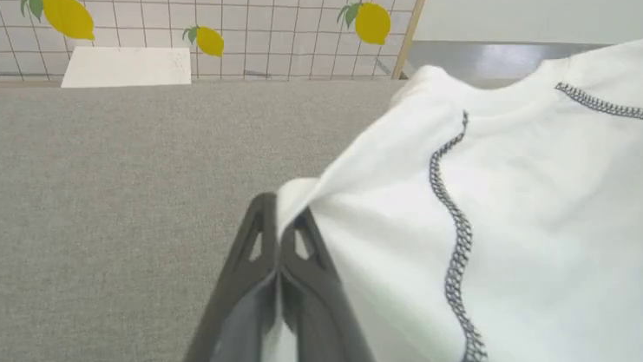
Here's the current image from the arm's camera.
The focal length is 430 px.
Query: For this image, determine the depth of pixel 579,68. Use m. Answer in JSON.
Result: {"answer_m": 0.262}
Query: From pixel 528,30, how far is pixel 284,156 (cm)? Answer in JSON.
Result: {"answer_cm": 120.2}
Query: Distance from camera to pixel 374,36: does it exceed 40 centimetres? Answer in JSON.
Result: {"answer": true}
